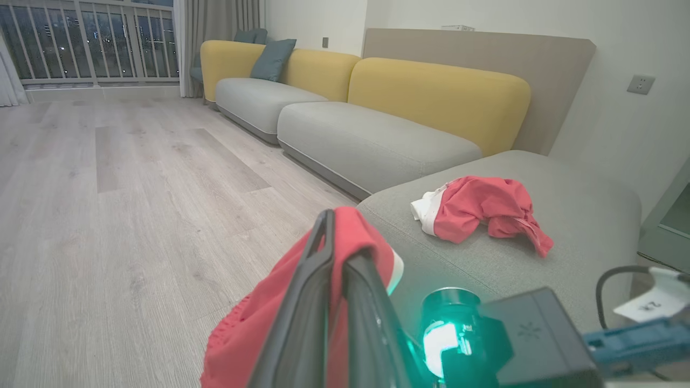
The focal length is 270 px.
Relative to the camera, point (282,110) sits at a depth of 180.9 cm.
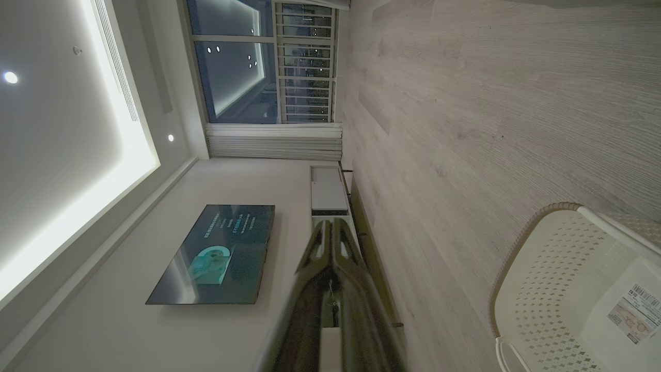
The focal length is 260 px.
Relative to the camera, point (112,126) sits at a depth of 295.3 cm.
